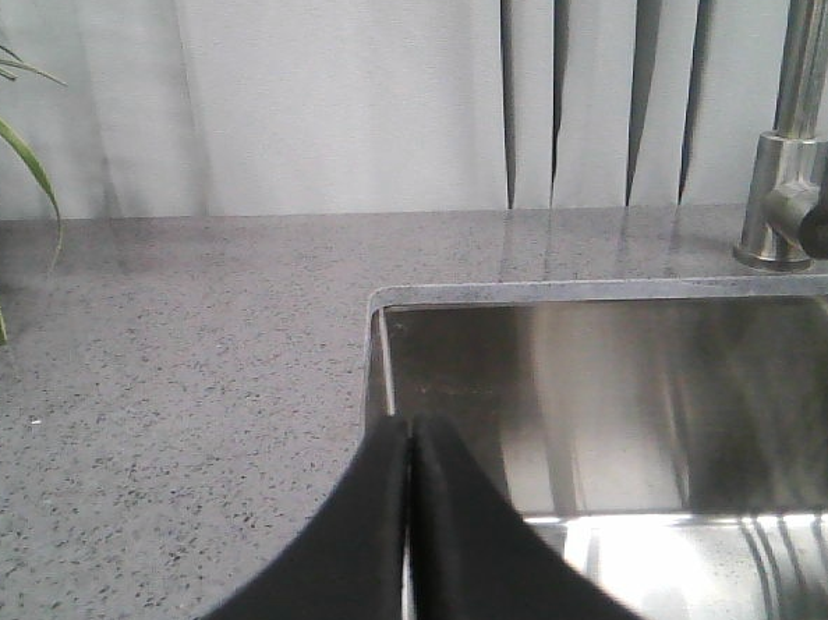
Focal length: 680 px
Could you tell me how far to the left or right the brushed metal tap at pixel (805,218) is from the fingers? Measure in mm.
Right: 259mm
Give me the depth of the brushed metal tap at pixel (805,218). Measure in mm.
438mm
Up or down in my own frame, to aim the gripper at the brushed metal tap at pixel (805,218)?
Down
